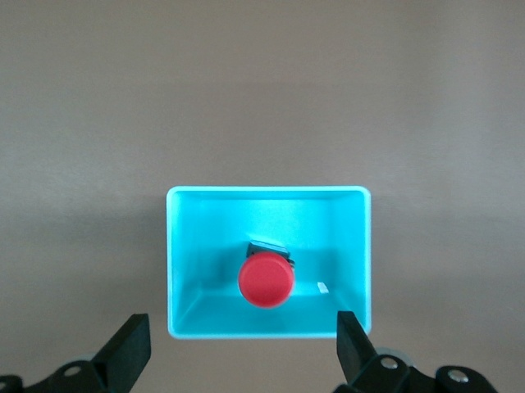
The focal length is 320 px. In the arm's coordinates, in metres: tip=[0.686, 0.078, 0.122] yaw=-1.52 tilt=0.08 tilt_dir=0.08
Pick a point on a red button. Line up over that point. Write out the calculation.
Red button: at (267, 280)
Spot straight below the gripper: (250, 290)
Offset right in the image ~ 0.011 m
Offset up in the image ~ 0.006 m
Image right, in the arm's axes = (cos(yaw), sin(yaw)) = (cos(-1.52), sin(-1.52)) = (0.051, -0.999)
Image up, in the arm's axes = (-sin(yaw), cos(yaw)) = (0.999, 0.051)
Move = offset right * image right + offset up * image up = 0.011 * (0.051, -0.999) + 0.006 * (0.999, 0.051) = (0.007, -0.011) m
Goal = tip + move = (0.686, 0.078) + (0.007, -0.011) = (0.693, 0.067) m
Distance to move = sqrt(0.007**2 + (-0.011)**2) = 0.013 m
Lined up already (within 0.02 m)? 0.013 < 0.02, so yes
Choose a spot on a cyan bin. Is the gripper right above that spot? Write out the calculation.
Cyan bin: at (267, 193)
Spot straight below the gripper: (250, 290)
Offset right in the image ~ 0.013 m
Offset up in the image ~ 0.066 m
Image right, in the arm's axes = (cos(yaw), sin(yaw)) = (cos(-1.52), sin(-1.52)) = (0.051, -0.999)
Image up, in the arm's axes = (-sin(yaw), cos(yaw)) = (0.999, 0.051)
Move = offset right * image right + offset up * image up = 0.013 * (0.051, -0.999) + 0.066 * (0.999, 0.051) = (0.067, -0.010) m
Goal = tip + move = (0.686, 0.078) + (0.067, -0.010) = (0.753, 0.068) m
Distance to move = sqrt(0.067**2 + (-0.010)**2) = 0.068 m
Lined up (within 0.02 m)? 0.068 >= 0.02, so no
